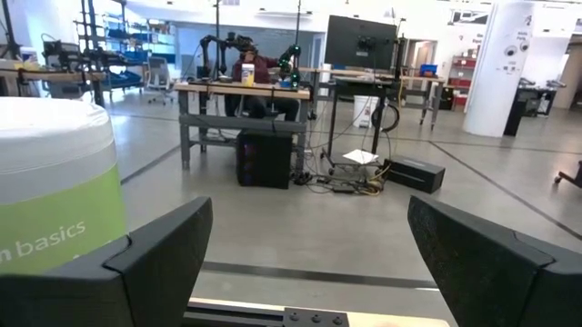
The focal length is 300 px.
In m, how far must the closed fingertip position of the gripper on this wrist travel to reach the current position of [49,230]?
0.127

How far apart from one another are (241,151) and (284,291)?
3.506 feet

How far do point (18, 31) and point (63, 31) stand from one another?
0.468 meters

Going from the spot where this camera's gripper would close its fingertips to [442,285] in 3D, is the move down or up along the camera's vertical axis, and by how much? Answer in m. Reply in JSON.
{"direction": "down", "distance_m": 0.019}

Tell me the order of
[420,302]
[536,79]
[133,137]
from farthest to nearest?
[536,79], [133,137], [420,302]

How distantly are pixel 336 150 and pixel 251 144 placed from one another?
107.9cm

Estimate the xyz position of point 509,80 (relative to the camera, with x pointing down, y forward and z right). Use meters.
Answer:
(-0.967, 3.458, 2.597)

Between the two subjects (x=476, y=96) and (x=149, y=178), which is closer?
(x=149, y=178)

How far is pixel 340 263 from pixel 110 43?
4012mm

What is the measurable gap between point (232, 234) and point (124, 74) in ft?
10.941

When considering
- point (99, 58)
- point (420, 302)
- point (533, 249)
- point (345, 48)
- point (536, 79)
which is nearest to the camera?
point (533, 249)

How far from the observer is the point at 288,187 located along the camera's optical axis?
2.138m

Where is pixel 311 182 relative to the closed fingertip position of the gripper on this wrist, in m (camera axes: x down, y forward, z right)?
(0.130, 2.116, 0.153)

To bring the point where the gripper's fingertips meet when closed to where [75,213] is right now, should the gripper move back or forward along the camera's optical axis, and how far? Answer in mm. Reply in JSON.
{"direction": "forward", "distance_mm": 35}

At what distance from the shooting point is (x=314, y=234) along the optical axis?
1.606 m

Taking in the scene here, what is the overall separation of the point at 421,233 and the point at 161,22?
4480mm

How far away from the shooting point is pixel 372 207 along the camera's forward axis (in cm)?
195.1

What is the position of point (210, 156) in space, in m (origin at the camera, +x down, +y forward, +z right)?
(-0.049, 2.593, -0.691)

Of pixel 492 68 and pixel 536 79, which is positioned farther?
pixel 536 79

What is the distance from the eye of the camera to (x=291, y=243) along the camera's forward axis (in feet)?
4.965

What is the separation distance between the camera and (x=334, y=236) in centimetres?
160.2

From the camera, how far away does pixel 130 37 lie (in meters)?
3.830

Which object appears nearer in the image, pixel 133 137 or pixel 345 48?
pixel 345 48

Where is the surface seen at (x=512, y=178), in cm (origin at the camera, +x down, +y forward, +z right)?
(13.2, 238.1, 180.9)

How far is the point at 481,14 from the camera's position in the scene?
4.025 m

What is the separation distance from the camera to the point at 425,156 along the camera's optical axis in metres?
2.742

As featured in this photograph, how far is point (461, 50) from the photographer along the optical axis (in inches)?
163.21
